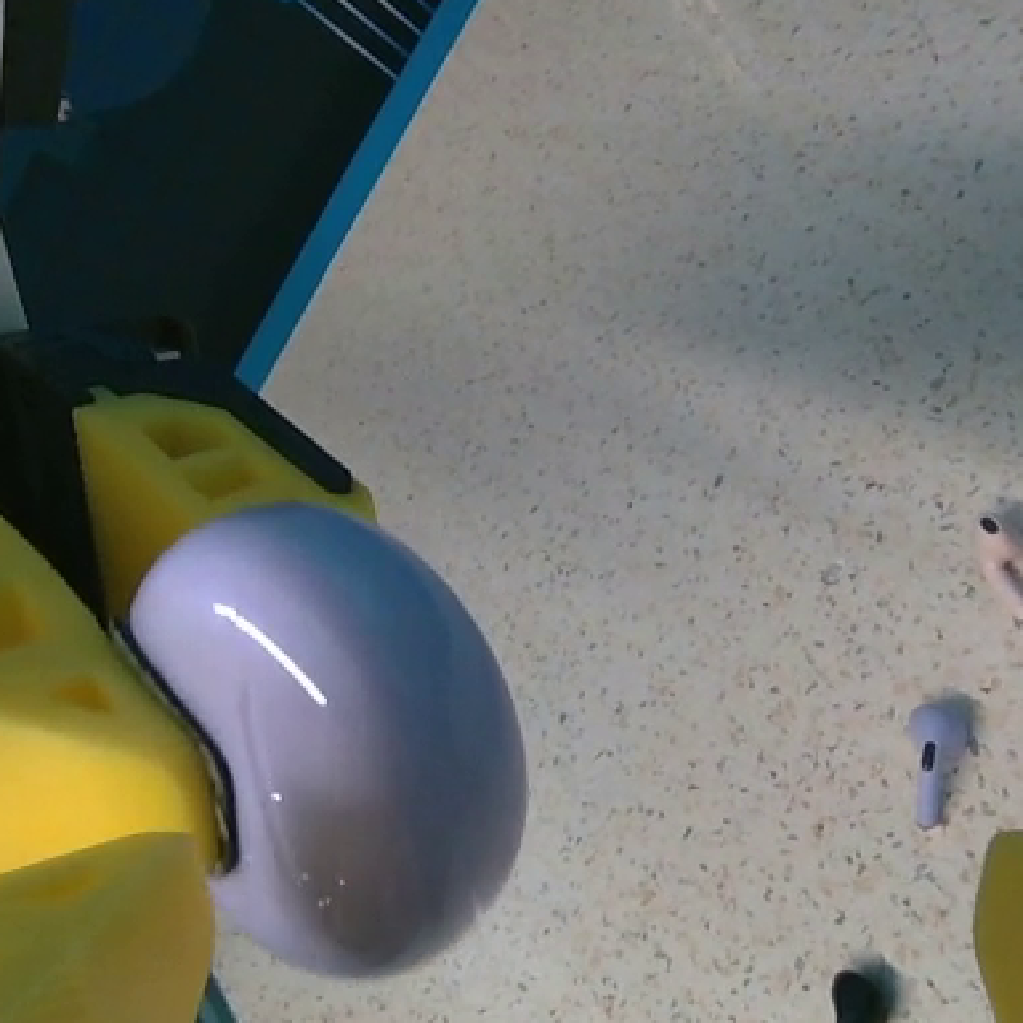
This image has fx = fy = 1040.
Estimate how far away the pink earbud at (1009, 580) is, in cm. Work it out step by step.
Physical span ≈ 3.1 cm
Edge pixels: (993, 515), (1020, 623)
Span in pixels = sqrt((1020 - 993)^2 + (623 - 515)^2) = 111 px
Depth = focal length * physical span / span in pixels = 1040 * 3.1 / 111 = 29.0 cm
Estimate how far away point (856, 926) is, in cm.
28.5
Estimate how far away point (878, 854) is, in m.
0.289
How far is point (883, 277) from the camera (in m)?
0.368
